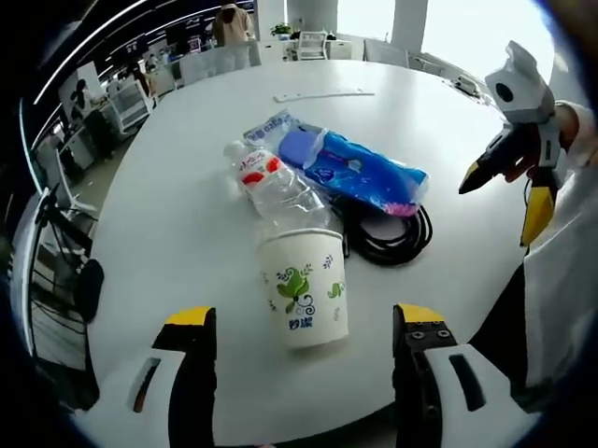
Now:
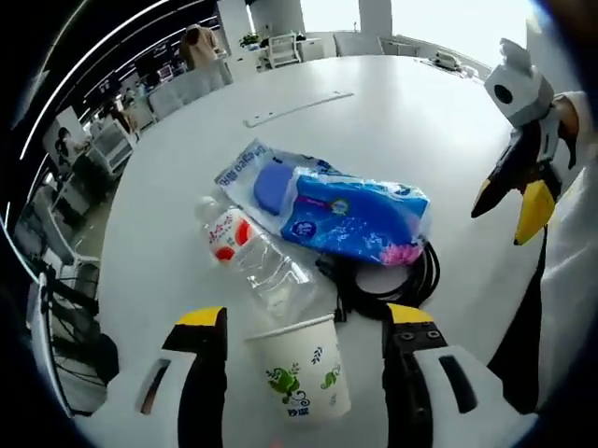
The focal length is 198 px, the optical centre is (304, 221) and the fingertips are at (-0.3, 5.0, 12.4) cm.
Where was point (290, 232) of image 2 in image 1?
[312, 172]
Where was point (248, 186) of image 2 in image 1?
[274, 143]
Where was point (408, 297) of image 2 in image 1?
[406, 248]
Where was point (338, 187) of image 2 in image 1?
[357, 148]
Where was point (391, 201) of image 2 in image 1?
[396, 168]
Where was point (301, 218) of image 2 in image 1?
[322, 166]
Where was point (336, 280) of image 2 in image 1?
[344, 222]
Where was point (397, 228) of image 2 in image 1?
[399, 188]
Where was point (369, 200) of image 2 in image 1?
[379, 164]
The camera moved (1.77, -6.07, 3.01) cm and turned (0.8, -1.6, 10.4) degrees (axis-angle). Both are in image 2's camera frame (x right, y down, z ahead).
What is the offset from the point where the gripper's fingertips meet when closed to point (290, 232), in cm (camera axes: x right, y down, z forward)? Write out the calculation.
Match in image 1: (312, 172)
Lens distortion: small
With the camera's turn undone = (312, 172) rotated by (-0.8, 1.6, -10.4) degrees = (309, 174)
Shift in y = 174 - 232 = -58 px
Pixels from centre = 174 - 221 = -47 px
Depth = (focal length * move down - pixels from centre * move ahead) / shift = (198 * (-6.07) - (-47) * 3.01) / (-58) = (-1201.86 - (-141.47)) / (-58) = -1060.39 / (-58) = 18.3 cm
Right of the camera = (x - centre x) * depth / focal length = (290 - 304) * 18.3 / 198 = -1.3 cm
Down from the camera = (y - centre y) * depth / focal length = (232 - 221) * 18.3 / 198 = 1.0 cm
From the fingertips = (right, down, depth) - fingertips = (-1.3, 1.0, 18.3) - (-0.3, 5.0, 12.4) = (-1.0, -4.0, 5.9) cm
Is that point where the fingertips would close? no
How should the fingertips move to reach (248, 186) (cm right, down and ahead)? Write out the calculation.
Match in image 1: (274, 143)
Lens distortion: too large to triangulate
Depth: about 27.1 cm
Right of the camera: about -8.1 cm
Down from the camera: about -5.1 cm
From the fingertips = (right, down, depth) - fingertips = (-8.1, -5.1, 27.1) - (-0.3, 5.0, 12.4) = (-7.8, -10.1, 14.7) cm
Is that point where the fingertips would close? no
